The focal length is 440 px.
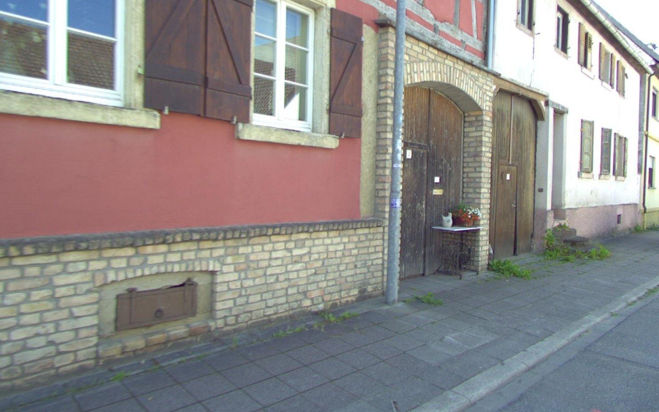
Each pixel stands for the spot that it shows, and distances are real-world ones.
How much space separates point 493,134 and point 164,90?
6.84m

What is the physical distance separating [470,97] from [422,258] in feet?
8.73

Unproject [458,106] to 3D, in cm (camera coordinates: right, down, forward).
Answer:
(220, -164, 754)

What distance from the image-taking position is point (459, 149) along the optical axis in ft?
25.0

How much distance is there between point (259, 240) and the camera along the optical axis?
4198 mm

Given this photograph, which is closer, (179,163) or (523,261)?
(179,163)

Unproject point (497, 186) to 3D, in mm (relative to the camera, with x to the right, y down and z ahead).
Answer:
(3359, -391, 8859)

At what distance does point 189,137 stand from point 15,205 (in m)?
1.36

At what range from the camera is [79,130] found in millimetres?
3126

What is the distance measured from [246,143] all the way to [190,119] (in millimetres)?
607

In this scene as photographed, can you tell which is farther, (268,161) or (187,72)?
(268,161)

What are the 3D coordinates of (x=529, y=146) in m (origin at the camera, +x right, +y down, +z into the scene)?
(4.51, -1.30, 9.99)

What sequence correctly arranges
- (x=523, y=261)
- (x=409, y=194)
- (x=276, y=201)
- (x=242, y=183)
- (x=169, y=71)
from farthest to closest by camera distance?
(x=523, y=261) > (x=409, y=194) > (x=276, y=201) > (x=242, y=183) > (x=169, y=71)

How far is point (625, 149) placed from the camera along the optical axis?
625 inches

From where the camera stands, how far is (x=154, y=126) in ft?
11.4

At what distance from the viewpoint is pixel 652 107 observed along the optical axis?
18685 millimetres

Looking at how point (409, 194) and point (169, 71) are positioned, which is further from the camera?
point (409, 194)

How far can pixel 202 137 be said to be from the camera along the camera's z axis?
12.6 ft

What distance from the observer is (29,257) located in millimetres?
2846

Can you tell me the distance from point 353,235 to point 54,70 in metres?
3.32

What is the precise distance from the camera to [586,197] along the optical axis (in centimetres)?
1240

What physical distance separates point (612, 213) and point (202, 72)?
14.9 m

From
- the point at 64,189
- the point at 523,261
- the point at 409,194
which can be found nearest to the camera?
the point at 64,189
